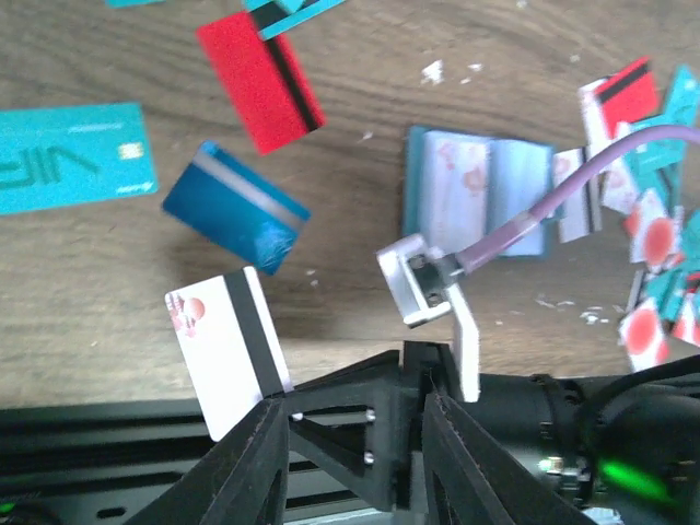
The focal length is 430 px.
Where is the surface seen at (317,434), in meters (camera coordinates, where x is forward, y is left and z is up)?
(0.223, 0.019, -0.088)

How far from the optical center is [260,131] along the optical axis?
287mm

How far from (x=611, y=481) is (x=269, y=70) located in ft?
0.948

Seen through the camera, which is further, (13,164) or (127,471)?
(127,471)

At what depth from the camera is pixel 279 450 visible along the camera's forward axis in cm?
9.1

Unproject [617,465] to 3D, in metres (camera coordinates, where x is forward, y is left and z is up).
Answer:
(0.153, -0.095, -0.072)

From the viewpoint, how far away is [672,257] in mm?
485

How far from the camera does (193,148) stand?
0.889 feet

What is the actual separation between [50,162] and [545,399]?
0.950ft

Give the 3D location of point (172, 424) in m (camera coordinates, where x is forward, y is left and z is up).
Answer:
(0.285, 0.122, -0.106)

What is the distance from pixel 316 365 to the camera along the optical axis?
1.060 feet

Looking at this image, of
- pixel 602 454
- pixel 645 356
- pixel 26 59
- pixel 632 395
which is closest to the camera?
pixel 602 454

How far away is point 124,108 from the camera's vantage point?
9.96 inches

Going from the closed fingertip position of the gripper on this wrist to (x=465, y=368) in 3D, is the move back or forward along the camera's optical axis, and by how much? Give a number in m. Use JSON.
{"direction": "forward", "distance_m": 0.093}

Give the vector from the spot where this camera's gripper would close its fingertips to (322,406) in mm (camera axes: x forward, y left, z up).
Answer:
(112, 16, -33)

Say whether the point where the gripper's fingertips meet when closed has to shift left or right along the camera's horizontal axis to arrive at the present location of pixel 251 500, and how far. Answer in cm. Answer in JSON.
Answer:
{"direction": "left", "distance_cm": 1.7}

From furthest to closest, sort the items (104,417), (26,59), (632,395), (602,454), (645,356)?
(645,356)
(104,417)
(26,59)
(632,395)
(602,454)

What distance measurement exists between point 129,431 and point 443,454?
26.3 centimetres

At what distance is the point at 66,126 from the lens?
242 millimetres

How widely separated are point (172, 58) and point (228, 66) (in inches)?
1.31

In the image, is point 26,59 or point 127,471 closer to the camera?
point 26,59

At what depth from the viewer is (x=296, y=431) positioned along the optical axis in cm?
22.0

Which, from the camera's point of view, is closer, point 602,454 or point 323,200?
point 602,454

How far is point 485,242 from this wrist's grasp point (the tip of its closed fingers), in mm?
112

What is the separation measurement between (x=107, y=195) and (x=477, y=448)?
0.855ft

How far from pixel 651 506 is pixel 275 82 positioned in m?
0.290

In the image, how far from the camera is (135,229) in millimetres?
263
